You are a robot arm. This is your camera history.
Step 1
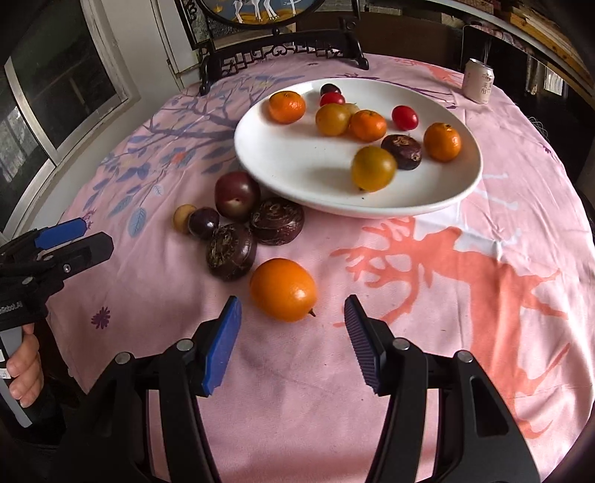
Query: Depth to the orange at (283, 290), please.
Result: 12.4 centimetres.
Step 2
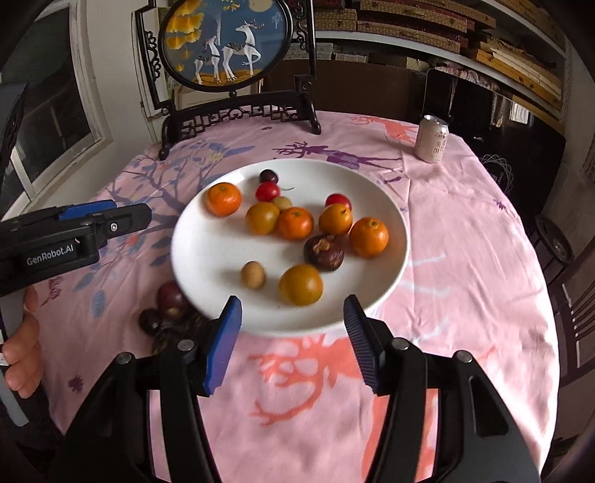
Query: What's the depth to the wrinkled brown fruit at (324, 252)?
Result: 21.5 centimetres.
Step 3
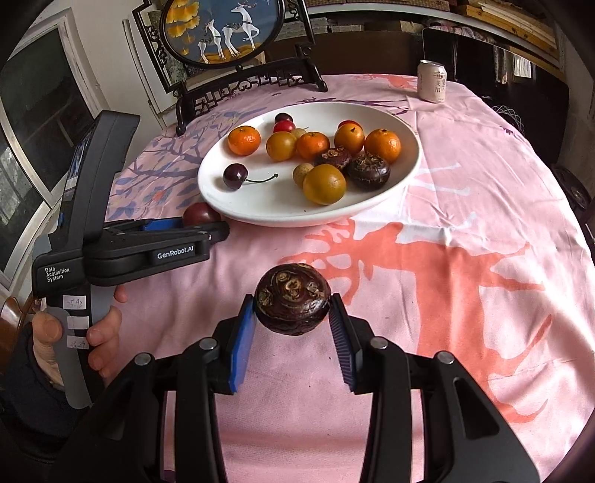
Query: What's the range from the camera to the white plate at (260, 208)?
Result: 22.0 centimetres.
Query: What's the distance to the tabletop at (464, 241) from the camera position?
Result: 15.5 centimetres.
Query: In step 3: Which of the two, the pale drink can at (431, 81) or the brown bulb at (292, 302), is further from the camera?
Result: The pale drink can.
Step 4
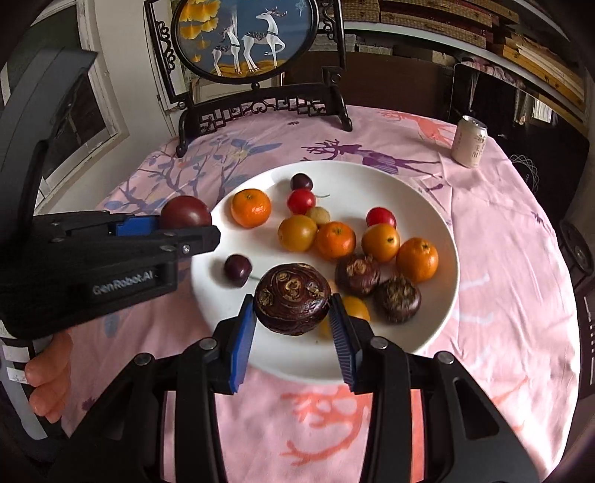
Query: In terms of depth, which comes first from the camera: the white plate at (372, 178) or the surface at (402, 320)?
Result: The surface at (402, 320).
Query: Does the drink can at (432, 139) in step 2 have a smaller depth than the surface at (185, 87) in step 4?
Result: Yes.
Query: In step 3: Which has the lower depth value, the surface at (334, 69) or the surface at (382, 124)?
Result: The surface at (382, 124).
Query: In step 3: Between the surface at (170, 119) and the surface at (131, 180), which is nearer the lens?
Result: The surface at (131, 180).
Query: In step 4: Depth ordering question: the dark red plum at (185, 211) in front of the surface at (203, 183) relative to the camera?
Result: Yes.
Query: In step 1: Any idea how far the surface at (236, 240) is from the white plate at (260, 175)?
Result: 5.2 centimetres.
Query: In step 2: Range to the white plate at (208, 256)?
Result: 24.0 centimetres.
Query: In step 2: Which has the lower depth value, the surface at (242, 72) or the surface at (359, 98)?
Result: The surface at (242, 72).
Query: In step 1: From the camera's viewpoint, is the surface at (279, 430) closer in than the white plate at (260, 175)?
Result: Yes.
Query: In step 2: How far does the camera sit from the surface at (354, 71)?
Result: 85.6 centimetres.
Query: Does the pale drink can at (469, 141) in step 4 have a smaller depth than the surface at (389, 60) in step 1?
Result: Yes.
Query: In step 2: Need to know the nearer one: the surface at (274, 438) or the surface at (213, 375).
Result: The surface at (213, 375).
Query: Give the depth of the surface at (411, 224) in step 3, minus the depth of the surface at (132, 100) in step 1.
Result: -70.3 centimetres.
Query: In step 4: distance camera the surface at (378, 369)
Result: 6.7 centimetres.
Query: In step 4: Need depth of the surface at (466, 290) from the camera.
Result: 18.1 centimetres.
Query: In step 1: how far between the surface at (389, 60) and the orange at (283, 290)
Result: 63.6 centimetres.
